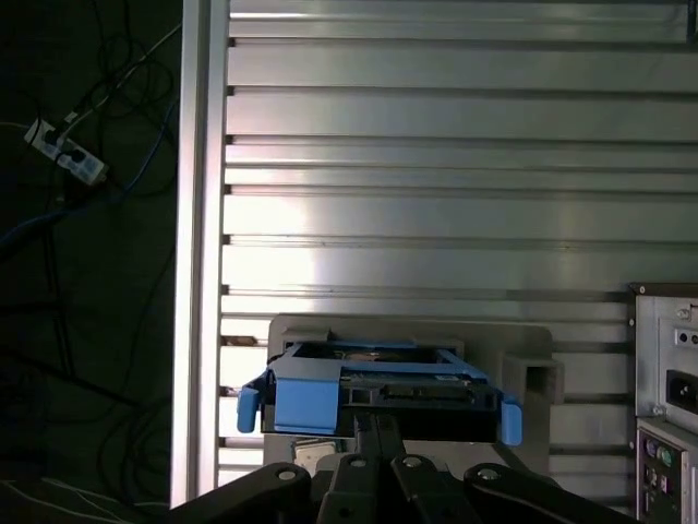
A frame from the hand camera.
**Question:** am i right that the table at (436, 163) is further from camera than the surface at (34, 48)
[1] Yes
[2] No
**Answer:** 2

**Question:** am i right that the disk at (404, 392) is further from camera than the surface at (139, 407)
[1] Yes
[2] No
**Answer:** 2

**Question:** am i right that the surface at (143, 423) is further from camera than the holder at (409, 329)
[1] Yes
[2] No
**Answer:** 1

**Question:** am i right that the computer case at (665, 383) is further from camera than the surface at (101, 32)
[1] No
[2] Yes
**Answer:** 1

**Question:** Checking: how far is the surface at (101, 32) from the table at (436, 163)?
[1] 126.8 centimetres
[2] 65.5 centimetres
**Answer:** 1

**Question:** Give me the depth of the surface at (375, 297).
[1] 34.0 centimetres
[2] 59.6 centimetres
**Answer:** 1

